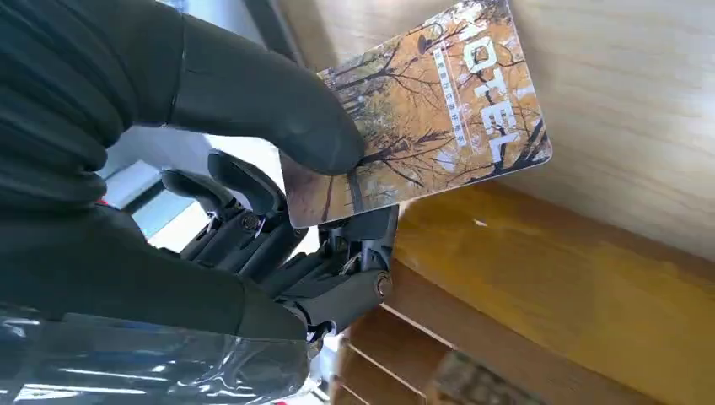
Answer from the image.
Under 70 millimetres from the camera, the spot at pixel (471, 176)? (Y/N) N
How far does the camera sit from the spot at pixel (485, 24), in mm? Estimated at 107 millimetres.
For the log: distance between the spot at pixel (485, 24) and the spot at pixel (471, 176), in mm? It comes to 45 millimetres.
